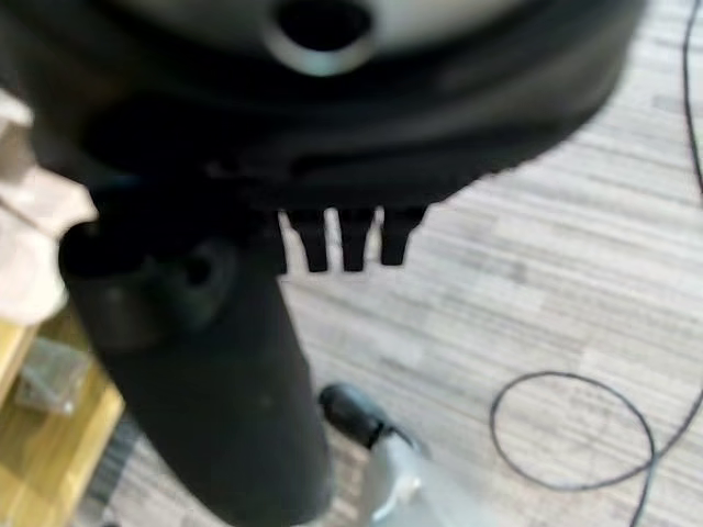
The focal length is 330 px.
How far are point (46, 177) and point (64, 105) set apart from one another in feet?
1.365

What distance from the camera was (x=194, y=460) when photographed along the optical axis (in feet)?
0.293

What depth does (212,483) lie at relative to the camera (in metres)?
0.094

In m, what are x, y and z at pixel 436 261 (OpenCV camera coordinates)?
(0.142, -0.022, 0.548)

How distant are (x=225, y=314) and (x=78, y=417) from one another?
58.5 centimetres

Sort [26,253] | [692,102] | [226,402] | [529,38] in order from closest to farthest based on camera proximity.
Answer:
1. [529,38]
2. [226,402]
3. [26,253]
4. [692,102]

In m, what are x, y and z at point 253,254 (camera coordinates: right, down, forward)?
(-0.024, -0.005, 0.082)

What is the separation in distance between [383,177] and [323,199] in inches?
0.62

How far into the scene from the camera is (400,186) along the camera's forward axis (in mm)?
69

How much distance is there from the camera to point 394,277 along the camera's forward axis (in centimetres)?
55.6

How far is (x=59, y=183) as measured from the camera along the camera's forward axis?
35.5 centimetres

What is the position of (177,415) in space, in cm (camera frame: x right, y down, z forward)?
(-4.3, 3.5, 8.1)

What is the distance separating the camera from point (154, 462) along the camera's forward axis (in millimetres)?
552

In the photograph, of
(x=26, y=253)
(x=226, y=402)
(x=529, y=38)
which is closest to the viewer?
(x=529, y=38)

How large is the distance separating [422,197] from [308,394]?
0.071 meters

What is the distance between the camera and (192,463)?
0.294ft

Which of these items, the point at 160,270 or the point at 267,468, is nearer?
the point at 160,270

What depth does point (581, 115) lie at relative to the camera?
0.229 ft

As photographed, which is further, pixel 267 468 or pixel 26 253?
pixel 26 253

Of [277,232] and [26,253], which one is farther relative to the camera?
[26,253]

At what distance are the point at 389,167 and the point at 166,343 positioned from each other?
0.059 meters

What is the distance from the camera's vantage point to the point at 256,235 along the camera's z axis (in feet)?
0.271

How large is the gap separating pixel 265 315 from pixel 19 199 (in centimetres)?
44.0
